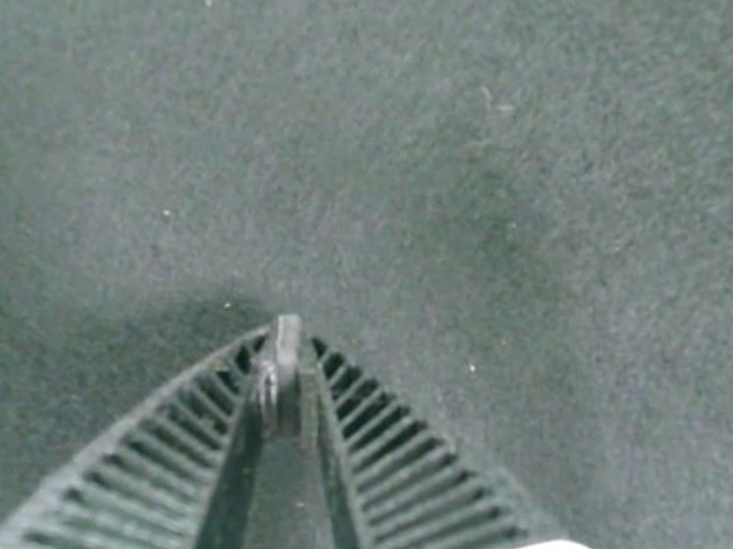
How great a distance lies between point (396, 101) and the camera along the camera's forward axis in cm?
13.3

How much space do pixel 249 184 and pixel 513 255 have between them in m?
0.049

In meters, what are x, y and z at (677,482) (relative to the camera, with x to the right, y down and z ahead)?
(0.052, 0.035, 0.130)

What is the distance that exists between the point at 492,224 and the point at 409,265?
0.054ft

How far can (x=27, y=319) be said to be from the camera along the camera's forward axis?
0.139 metres

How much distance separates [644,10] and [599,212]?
36mm

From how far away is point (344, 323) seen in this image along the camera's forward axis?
13.7 cm

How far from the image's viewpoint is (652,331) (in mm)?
130

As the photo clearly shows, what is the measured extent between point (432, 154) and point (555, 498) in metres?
0.063

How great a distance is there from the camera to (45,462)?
140mm

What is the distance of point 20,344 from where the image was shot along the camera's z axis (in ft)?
0.456

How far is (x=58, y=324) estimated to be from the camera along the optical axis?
13.8 cm

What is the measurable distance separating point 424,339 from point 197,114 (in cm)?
5.8

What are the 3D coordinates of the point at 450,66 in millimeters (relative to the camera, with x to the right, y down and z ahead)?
(15, -37, 134)

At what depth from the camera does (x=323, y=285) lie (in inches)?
5.39

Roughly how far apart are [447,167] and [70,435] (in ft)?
0.278

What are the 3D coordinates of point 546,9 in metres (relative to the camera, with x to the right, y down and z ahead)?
(0.032, -0.047, 0.133)

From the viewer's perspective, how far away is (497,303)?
0.438 feet
